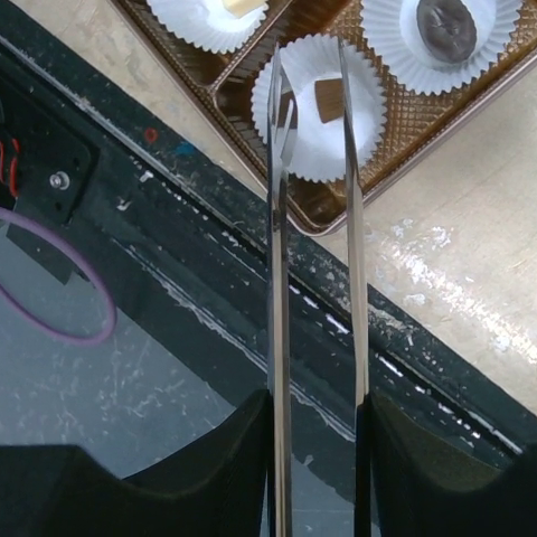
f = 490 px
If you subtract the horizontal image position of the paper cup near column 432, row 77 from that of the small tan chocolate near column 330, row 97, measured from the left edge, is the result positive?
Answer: no
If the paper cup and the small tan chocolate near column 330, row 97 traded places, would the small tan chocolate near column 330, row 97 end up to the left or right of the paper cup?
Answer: right
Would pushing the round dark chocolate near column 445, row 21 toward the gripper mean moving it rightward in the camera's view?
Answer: no
